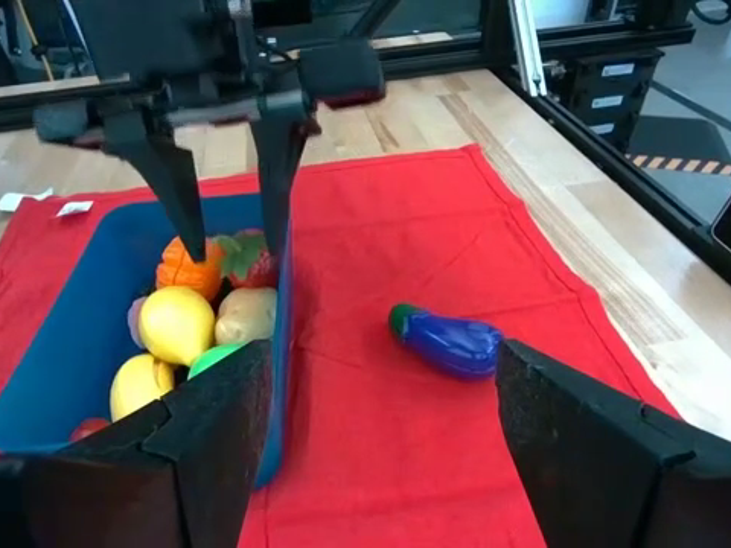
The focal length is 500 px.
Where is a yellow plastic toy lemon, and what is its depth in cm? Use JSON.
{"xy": [175, 324], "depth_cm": 27.9}
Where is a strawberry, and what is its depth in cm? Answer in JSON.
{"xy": [250, 267], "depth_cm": 29.1}
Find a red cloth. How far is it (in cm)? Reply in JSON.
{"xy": [416, 235], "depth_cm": 39.5}
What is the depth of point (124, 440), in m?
0.063
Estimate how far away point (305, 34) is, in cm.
87.4
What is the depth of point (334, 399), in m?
0.280
